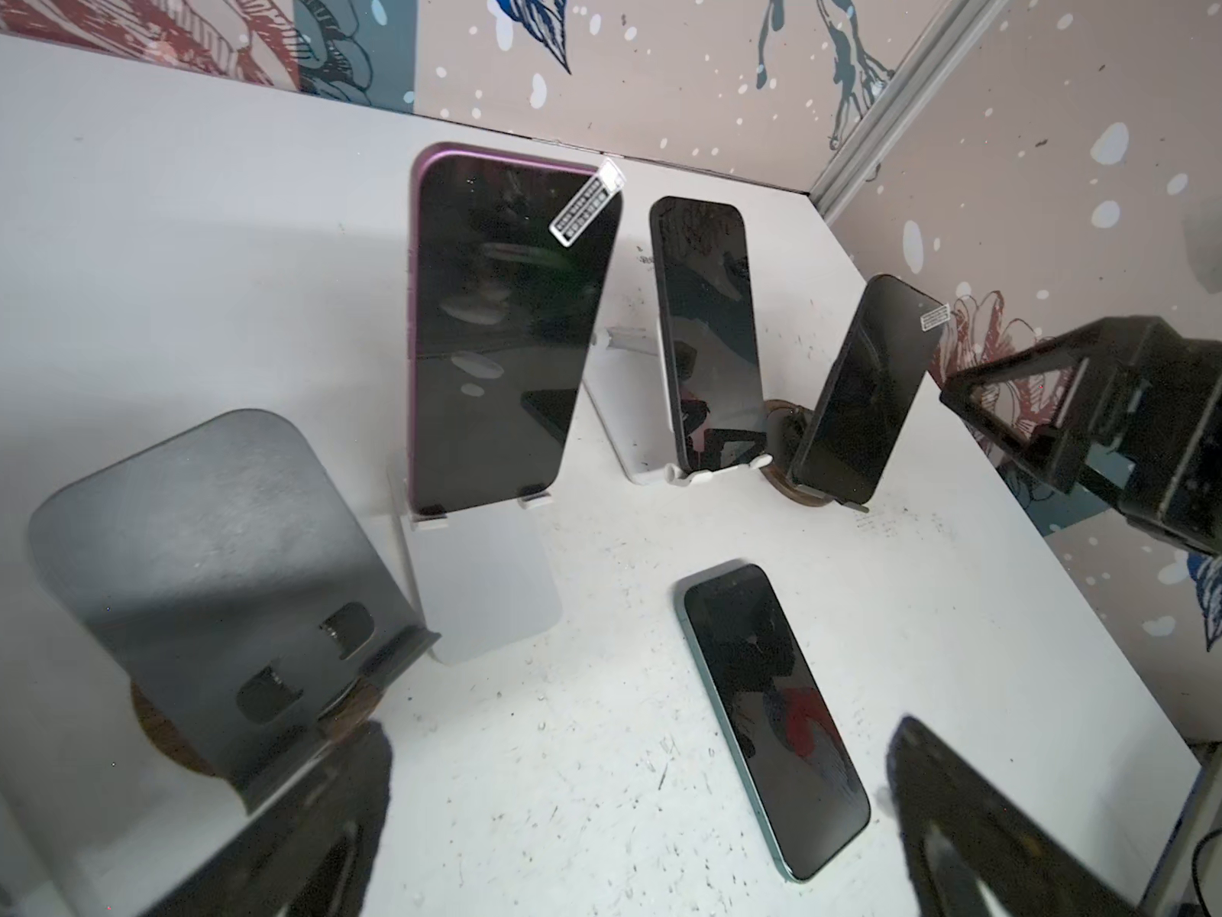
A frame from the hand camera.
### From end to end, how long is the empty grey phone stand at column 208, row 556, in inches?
3.8 inches, roughly.

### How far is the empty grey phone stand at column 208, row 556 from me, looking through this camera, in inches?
I'd estimate 6.1 inches.

